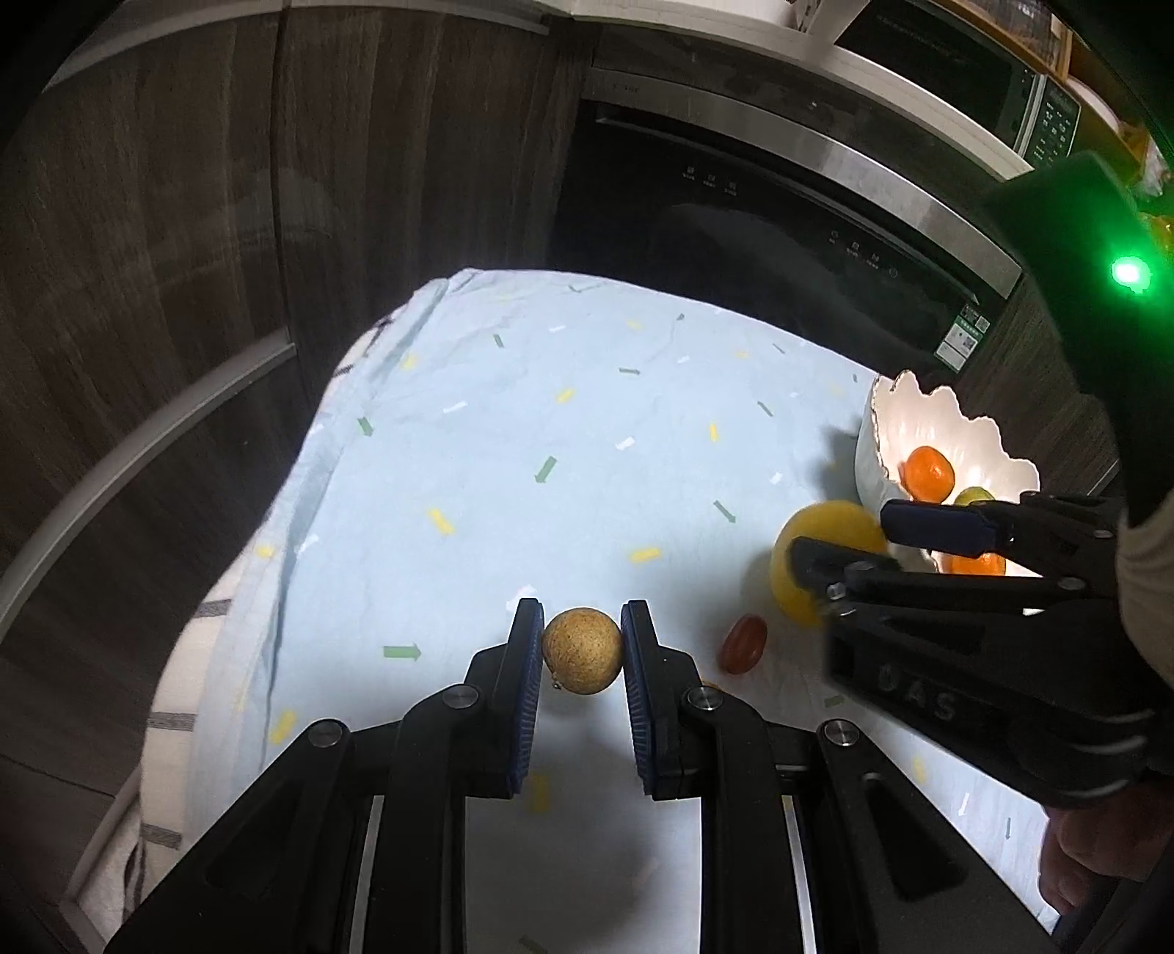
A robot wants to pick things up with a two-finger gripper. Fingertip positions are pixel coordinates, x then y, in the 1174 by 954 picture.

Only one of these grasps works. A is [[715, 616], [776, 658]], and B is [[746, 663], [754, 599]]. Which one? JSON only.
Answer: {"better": "A", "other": "finger_hits_object"}

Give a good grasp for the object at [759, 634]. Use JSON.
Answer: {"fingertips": [[705, 623], [776, 669]]}

